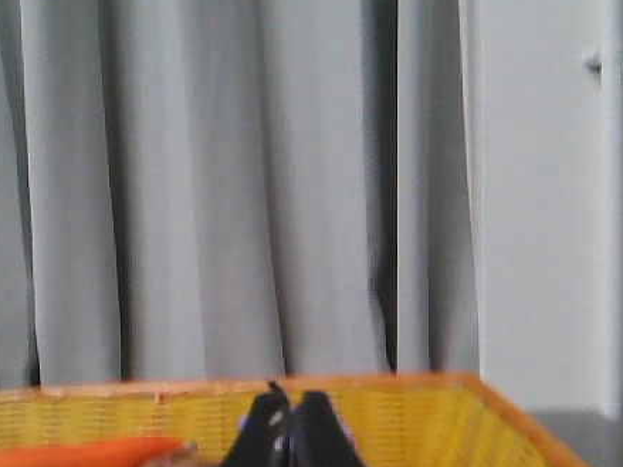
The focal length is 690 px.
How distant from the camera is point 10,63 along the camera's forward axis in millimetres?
660

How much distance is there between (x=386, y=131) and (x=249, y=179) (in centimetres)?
14.0

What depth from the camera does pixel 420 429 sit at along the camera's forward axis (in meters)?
0.502

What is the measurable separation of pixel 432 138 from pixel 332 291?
0.177m

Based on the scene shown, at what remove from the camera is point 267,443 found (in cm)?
9.3

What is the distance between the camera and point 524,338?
2.232 ft

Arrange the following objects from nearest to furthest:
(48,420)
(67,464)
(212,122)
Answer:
(67,464), (48,420), (212,122)

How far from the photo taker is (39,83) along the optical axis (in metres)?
0.637

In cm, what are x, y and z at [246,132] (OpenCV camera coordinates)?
(-6.2, -9.6, 66.2)

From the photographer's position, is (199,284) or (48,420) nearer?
(48,420)

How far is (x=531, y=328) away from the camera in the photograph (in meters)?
0.679

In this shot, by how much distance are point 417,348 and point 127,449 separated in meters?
0.309

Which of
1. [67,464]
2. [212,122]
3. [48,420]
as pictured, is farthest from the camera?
[212,122]

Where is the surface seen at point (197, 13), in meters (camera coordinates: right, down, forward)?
(-0.104, -0.201, 0.643)

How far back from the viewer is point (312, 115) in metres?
0.673

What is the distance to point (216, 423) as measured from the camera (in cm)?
50.7

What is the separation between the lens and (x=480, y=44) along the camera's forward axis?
2.161 ft

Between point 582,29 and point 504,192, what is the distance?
6.42 inches

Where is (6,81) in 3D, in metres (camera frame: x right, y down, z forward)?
(-0.289, -0.144, 0.659)

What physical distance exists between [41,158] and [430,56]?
37.5cm

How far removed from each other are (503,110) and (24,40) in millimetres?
446

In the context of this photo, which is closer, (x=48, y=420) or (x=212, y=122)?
(x=48, y=420)

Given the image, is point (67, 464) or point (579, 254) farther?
point (579, 254)
